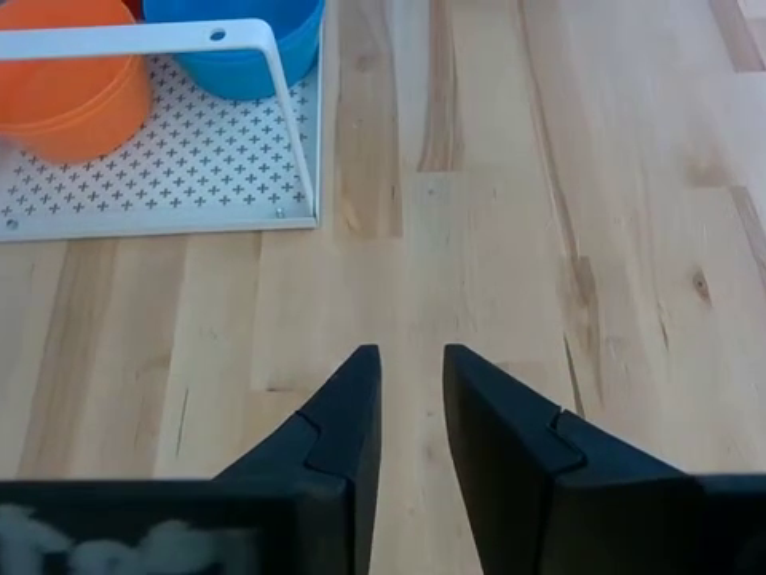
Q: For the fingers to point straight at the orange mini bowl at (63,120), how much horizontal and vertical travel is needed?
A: 19.2 cm to the left / 4.0 cm up
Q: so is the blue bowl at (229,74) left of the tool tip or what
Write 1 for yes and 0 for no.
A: 1
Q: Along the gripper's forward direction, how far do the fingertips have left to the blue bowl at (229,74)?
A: 26.7 cm
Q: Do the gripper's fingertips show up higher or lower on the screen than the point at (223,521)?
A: higher
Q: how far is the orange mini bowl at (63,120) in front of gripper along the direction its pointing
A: 22.0 cm
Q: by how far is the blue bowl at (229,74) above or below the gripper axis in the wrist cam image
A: 6.6 cm up
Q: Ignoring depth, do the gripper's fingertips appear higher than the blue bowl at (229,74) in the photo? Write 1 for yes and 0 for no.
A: 0
